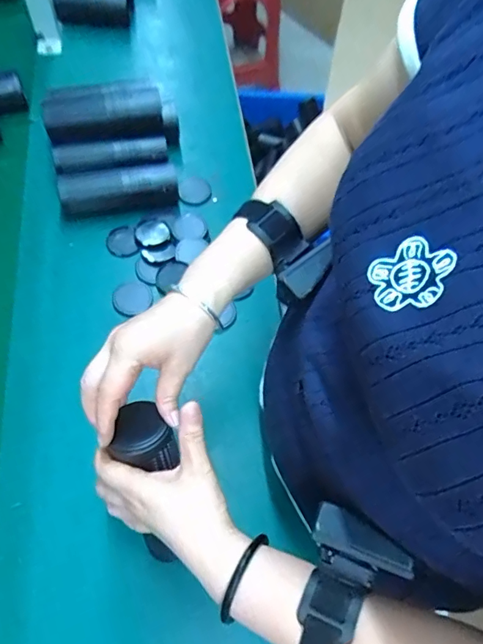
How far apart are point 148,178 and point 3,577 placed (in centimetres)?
50.4

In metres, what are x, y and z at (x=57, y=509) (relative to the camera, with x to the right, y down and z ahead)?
(-0.194, 0.198, 0.496)

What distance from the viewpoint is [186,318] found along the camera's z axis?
14.69 inches

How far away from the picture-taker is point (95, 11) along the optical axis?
994 millimetres

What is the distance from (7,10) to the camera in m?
1.081

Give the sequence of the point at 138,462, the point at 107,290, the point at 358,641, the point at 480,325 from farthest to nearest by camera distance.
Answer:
the point at 107,290 → the point at 138,462 → the point at 358,641 → the point at 480,325

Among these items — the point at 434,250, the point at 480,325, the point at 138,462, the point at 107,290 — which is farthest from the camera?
the point at 107,290

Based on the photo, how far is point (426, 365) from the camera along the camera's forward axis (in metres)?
0.190

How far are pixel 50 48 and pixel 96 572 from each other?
87.3 centimetres

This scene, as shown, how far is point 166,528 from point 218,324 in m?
0.160

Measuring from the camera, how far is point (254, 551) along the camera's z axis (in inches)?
12.83

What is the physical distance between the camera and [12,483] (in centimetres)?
51.5

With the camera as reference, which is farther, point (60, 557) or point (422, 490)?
point (60, 557)

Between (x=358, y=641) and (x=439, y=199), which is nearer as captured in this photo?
(x=439, y=199)

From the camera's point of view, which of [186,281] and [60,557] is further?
[60,557]

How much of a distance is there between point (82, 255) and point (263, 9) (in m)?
1.816

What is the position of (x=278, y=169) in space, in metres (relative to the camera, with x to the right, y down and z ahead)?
(0.033, -0.136, 0.419)

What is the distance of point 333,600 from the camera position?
11.52 inches

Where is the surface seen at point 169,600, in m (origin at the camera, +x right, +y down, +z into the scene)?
(-0.072, 0.279, 0.471)

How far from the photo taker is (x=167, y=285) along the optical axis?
2.072 ft

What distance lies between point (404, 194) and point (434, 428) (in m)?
0.108

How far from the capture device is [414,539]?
0.295 metres

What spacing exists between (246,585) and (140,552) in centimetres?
21.3
